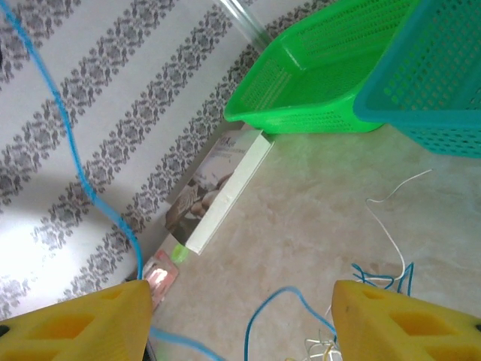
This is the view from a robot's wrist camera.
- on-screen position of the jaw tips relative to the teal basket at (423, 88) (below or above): Below
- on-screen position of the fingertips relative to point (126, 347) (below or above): Above
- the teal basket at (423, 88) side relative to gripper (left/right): Right
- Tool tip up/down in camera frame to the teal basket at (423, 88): Up
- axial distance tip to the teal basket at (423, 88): 275 mm
